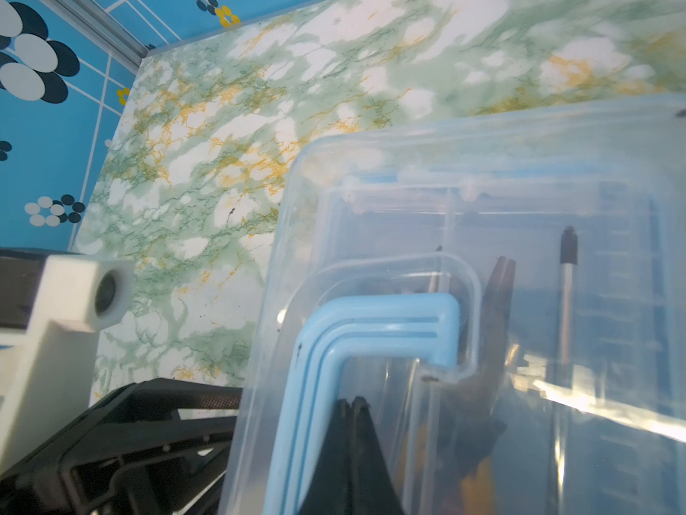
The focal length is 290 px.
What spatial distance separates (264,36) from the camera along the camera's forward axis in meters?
0.370

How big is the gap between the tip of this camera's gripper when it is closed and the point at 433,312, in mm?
43

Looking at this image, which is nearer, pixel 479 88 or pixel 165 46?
pixel 479 88

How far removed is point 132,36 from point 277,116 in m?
0.425

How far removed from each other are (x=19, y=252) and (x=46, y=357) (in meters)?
0.043

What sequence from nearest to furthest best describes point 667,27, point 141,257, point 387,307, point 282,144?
1. point 387,307
2. point 667,27
3. point 282,144
4. point 141,257

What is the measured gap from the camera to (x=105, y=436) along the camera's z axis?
0.410 ft

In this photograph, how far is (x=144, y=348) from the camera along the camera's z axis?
327 mm

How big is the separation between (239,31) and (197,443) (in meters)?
0.467

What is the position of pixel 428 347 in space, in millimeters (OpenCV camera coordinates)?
(27, 26, 90)

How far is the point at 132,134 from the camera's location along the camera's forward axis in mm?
452

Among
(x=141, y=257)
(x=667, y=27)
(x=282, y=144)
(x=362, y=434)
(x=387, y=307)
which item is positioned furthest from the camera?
(x=141, y=257)

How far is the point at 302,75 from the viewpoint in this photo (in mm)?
322

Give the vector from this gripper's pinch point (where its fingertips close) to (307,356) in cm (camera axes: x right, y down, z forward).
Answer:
(-1.2, -1.6, 0.6)

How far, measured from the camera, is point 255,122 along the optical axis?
0.336m

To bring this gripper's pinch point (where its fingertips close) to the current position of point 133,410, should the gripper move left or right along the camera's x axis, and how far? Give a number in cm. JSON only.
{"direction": "left", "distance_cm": 11.1}

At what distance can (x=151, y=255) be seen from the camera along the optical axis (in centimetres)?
36.1

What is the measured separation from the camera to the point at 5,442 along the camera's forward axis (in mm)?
116

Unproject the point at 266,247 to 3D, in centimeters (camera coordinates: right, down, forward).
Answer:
(-7.4, -1.0, 28.5)

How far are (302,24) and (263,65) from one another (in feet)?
0.212

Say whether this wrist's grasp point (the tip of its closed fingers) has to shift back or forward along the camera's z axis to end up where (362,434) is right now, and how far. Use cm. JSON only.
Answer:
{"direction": "back", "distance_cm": 2.0}

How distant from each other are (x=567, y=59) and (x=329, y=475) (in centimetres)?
28.6

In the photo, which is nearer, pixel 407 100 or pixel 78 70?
pixel 407 100

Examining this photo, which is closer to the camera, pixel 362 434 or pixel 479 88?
pixel 362 434

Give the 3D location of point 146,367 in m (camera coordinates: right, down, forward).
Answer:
(-0.214, 0.112, 0.318)

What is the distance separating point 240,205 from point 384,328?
262 millimetres

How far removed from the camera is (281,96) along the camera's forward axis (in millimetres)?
327
